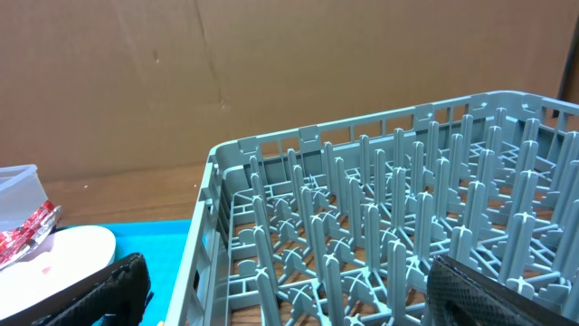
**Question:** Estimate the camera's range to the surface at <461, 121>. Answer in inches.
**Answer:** 18.5

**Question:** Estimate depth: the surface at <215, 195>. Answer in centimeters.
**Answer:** 37.0

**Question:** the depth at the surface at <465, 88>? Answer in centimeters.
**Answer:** 56.3

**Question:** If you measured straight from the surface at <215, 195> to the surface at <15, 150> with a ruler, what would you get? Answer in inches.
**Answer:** 23.4

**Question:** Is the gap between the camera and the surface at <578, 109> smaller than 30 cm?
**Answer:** no

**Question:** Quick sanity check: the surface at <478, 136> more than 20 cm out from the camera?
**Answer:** yes

